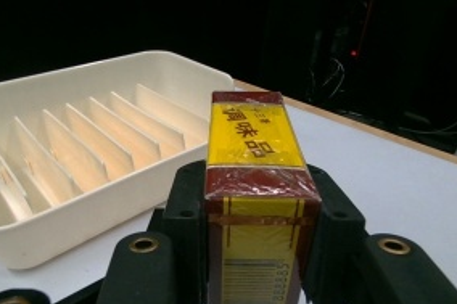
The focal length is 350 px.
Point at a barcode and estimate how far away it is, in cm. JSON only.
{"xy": [255, 277], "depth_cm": 9.0}
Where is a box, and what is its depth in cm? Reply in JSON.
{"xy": [263, 198], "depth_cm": 7.9}
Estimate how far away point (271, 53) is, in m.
1.443
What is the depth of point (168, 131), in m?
0.301
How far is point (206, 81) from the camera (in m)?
0.339
